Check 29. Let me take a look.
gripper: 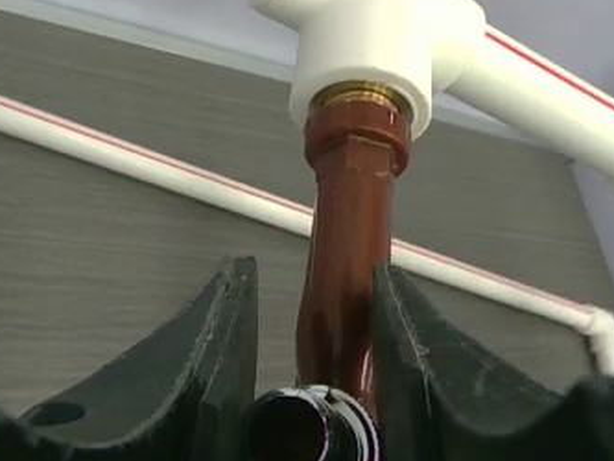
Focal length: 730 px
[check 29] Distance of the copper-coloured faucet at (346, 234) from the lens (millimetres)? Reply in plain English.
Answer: Looks like 167mm.
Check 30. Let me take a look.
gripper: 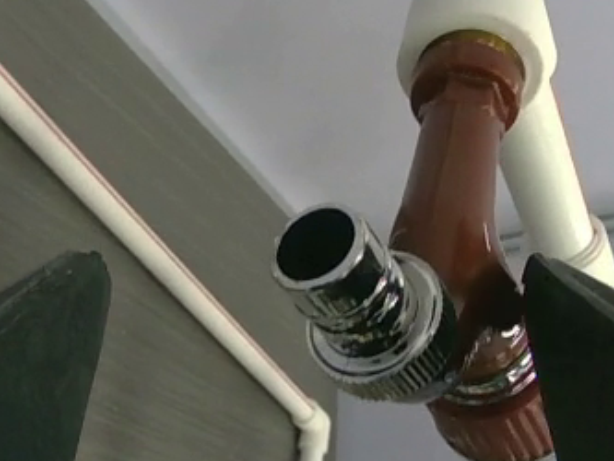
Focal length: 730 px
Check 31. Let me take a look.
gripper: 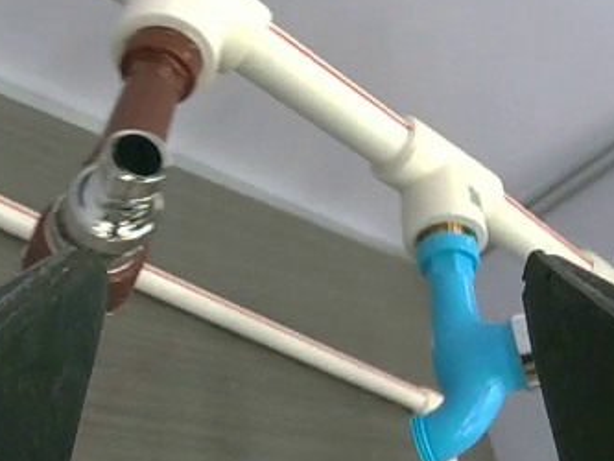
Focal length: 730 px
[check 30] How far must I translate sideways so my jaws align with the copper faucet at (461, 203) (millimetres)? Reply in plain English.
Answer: Approximately 31mm to the right.
